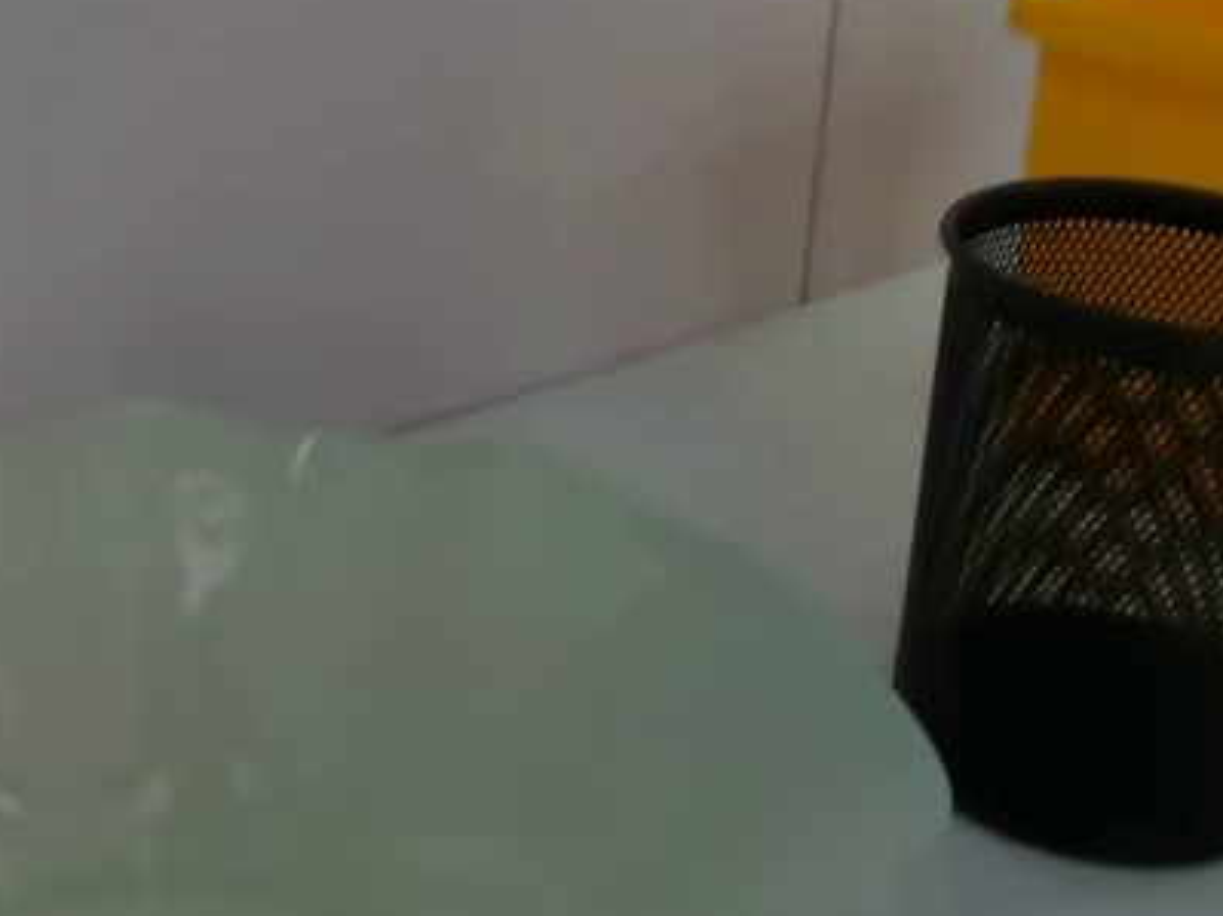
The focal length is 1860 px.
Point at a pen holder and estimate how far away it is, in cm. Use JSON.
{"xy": [1154, 503], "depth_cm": 30.7}
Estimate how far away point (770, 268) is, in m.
0.56
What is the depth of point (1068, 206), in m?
0.36
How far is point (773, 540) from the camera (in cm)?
43.1
